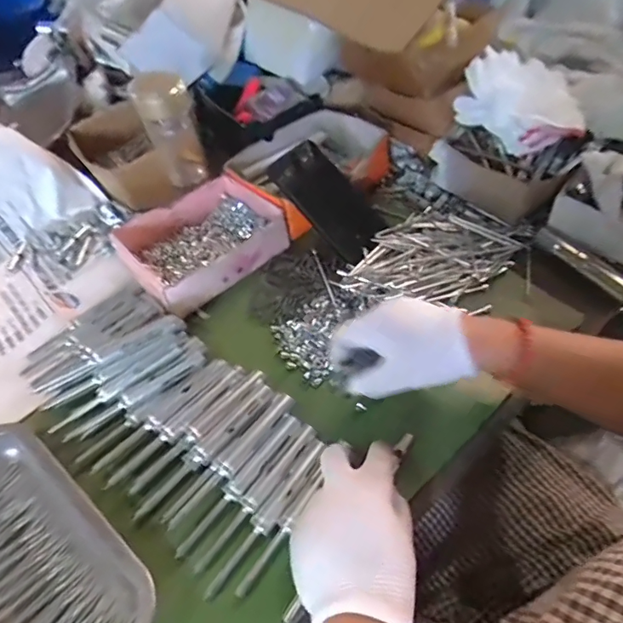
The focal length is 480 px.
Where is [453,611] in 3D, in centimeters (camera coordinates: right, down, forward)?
(14.8, 31.3, 49.6)

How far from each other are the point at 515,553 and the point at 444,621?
0.332ft

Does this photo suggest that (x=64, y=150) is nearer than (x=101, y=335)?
No

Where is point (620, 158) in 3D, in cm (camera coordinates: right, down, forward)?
(32.6, -16.1, 50.1)

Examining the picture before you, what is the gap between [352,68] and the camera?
0.664 meters

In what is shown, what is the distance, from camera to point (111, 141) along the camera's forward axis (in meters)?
0.756

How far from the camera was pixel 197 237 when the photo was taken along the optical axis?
62.9 cm

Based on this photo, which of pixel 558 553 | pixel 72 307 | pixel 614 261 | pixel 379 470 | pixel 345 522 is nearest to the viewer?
pixel 345 522

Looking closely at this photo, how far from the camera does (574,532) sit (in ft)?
1.575

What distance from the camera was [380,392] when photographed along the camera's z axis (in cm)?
39.0

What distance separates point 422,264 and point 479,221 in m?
0.115

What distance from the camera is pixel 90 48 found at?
0.908m

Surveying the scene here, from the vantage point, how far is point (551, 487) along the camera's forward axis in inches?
20.28

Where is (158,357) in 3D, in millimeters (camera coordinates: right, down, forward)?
(-156, 46, 484)

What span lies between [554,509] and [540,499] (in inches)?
0.63

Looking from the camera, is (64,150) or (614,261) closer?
(614,261)

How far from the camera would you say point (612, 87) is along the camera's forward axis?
1.864 ft

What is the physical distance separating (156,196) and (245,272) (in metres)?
0.196

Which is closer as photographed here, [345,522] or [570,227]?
[345,522]

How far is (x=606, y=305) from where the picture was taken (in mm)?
490

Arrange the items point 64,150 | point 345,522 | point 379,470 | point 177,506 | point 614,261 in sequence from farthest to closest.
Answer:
point 64,150
point 614,261
point 177,506
point 379,470
point 345,522

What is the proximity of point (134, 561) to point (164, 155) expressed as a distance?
46.1cm

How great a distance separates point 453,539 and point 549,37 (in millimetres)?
1478
